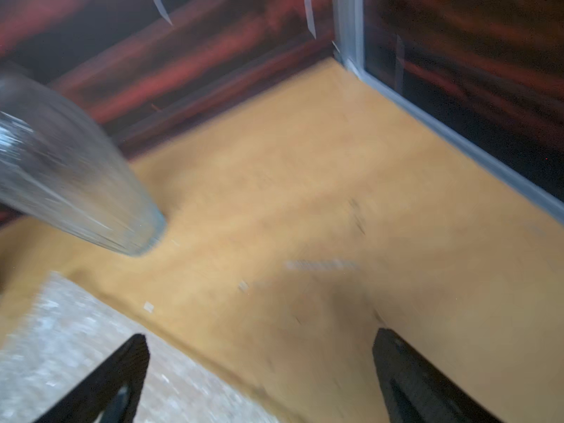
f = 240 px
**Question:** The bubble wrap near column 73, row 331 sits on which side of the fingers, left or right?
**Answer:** Left

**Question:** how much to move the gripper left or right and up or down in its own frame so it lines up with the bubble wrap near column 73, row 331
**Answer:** 21.3 centimetres to the left / 15.2 centimetres down

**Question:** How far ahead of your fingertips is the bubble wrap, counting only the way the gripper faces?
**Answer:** About 12.2 centimetres

